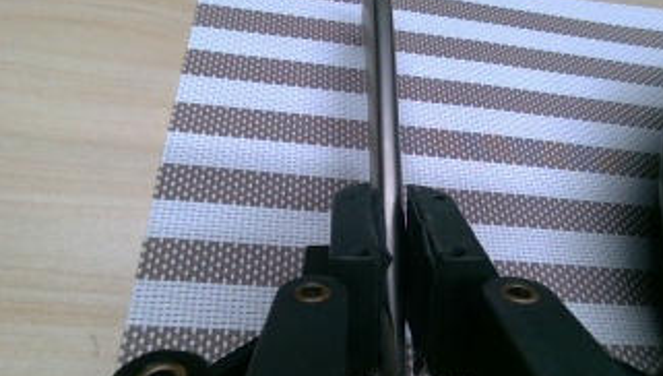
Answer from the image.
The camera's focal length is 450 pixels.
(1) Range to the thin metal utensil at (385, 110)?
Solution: 0.110 m
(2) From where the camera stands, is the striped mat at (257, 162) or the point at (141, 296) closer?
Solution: the point at (141, 296)
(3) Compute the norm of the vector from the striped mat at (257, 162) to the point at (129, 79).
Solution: 0.050 m
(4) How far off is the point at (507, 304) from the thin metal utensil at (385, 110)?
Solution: 0.058 m
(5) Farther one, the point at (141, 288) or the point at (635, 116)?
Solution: the point at (635, 116)
